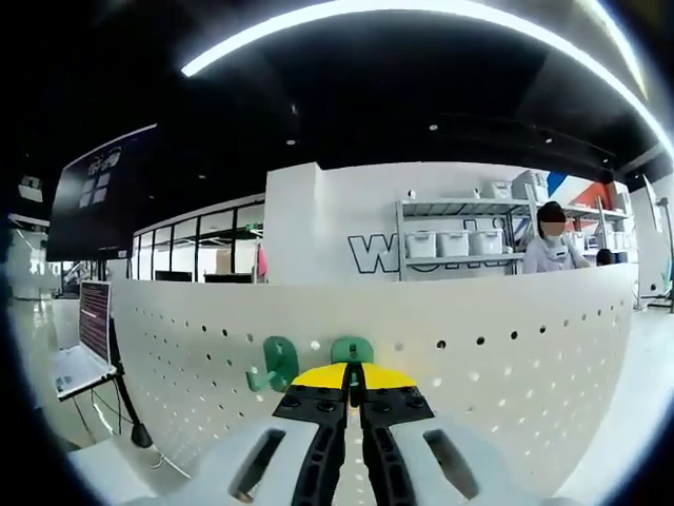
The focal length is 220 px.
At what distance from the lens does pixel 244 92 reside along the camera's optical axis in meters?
1.561

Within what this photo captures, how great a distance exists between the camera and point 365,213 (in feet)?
8.963

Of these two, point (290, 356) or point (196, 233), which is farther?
point (196, 233)

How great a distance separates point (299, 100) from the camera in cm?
184.3

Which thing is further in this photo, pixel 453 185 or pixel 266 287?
pixel 453 185

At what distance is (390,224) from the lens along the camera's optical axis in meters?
2.661

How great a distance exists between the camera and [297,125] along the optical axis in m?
2.200

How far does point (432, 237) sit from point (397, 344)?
78.09 inches

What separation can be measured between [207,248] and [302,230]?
2534 mm

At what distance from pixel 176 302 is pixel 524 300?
0.275 meters

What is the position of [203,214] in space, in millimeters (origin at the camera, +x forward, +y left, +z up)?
(3863, 3025, 934)

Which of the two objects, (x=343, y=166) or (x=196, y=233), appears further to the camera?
(x=196, y=233)

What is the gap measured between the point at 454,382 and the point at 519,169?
3.540m

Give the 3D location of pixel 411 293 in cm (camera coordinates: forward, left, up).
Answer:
(12.1, -3.5, -1.9)

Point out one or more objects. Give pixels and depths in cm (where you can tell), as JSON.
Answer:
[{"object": "person", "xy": [548, 249]}, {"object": "pegboard", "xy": [506, 357], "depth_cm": 10.6}, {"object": "laptop", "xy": [84, 353]}, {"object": "green hook", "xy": [353, 350], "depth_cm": 12.2}]

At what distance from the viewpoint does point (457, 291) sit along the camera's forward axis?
0.116m

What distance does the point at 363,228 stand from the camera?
272.2 cm

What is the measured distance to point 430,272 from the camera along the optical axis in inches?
99.72
